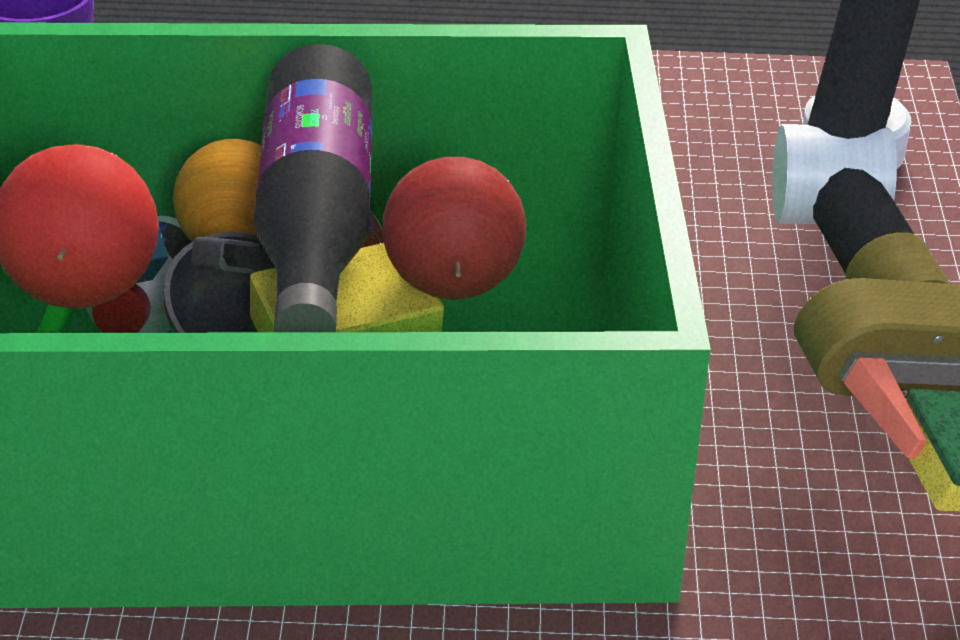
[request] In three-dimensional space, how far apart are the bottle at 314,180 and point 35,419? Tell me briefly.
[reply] Straight line: 18.7 cm.
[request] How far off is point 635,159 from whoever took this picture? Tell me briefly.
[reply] Depth: 111.2 cm.
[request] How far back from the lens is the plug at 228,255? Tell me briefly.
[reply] The camera is 104.7 cm from the plug at 228,255.
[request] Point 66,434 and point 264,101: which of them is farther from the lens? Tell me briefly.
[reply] point 264,101
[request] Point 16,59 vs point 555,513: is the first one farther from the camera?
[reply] yes
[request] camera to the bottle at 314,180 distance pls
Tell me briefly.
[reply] Roughly 101.7 cm.
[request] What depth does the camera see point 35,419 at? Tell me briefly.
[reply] The depth is 94.7 cm.
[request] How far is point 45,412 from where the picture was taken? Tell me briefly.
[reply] Somewhere near 94.5 cm.
